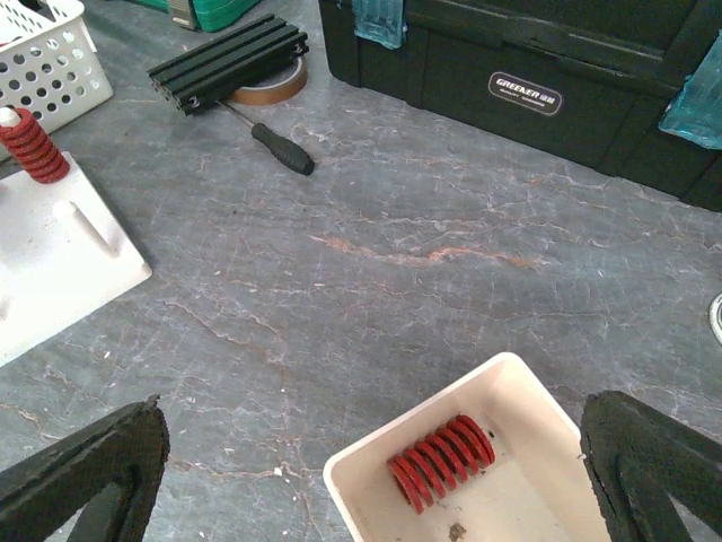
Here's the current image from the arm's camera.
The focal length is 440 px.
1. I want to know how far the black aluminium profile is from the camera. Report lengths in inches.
16.2
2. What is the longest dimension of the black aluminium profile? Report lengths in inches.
6.0
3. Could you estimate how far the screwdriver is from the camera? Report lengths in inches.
14.9
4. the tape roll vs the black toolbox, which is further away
tape roll
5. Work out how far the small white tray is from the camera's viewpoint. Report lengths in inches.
8.3
